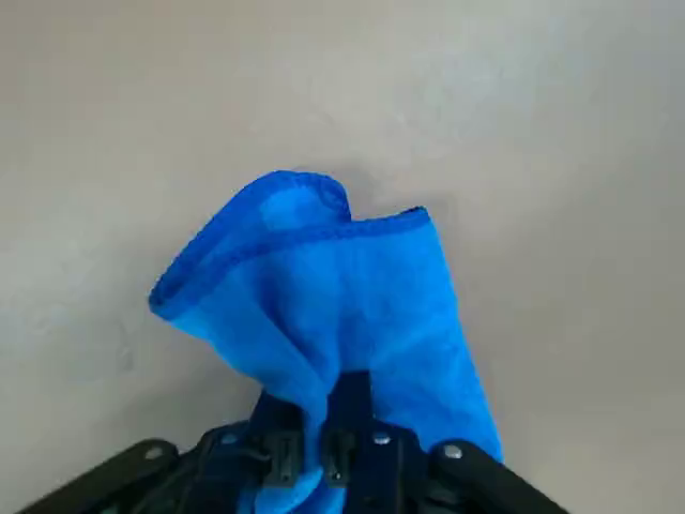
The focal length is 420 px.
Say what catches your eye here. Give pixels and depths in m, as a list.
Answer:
- blue cloth [321,312]: 0.135 m

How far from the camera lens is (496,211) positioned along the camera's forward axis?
16.4 cm

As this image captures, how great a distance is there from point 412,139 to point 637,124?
3.54 inches

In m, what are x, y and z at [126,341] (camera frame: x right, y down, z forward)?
(-0.087, 0.032, 0.164)

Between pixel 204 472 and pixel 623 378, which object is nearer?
pixel 204 472

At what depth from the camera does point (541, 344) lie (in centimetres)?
17.3

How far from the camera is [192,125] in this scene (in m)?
0.153

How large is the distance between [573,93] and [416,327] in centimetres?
10.9

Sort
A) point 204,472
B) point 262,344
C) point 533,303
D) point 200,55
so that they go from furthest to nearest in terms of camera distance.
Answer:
1. point 533,303
2. point 200,55
3. point 262,344
4. point 204,472

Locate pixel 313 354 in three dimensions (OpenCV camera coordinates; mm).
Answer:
(-10, 30, 131)

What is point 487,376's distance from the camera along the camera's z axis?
0.567ft

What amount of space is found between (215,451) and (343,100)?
0.406ft

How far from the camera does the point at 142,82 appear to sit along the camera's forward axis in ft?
0.493

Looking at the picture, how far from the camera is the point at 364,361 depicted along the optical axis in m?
0.141

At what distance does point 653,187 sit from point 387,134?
11.1cm

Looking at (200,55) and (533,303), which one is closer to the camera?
(200,55)

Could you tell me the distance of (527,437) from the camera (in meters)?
0.179

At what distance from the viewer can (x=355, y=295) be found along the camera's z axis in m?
0.139
